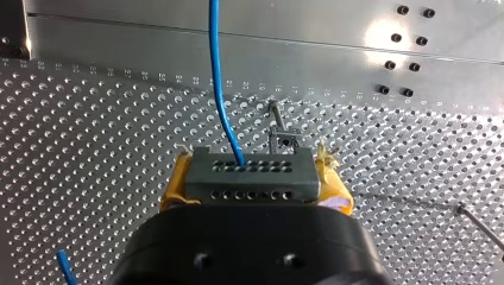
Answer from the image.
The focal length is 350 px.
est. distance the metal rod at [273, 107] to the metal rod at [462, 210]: 30.6 centimeters
